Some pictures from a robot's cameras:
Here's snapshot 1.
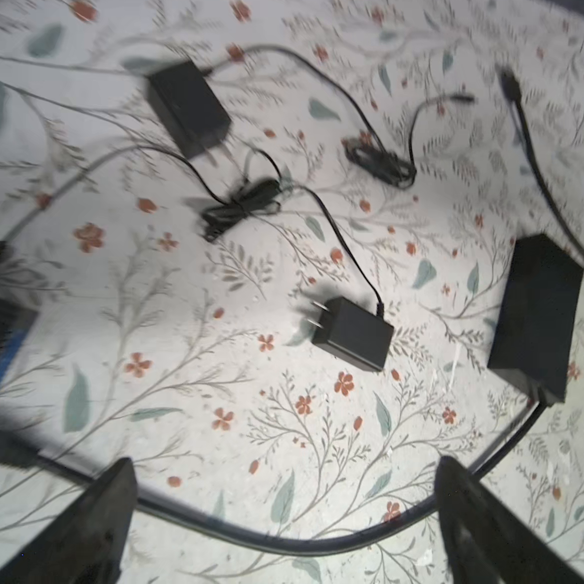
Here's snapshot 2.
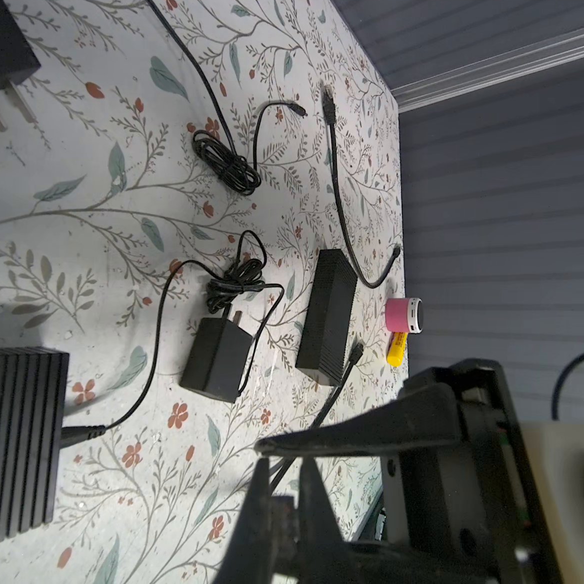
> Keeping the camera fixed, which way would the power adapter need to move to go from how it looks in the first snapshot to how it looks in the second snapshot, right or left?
left
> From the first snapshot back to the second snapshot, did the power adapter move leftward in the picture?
yes
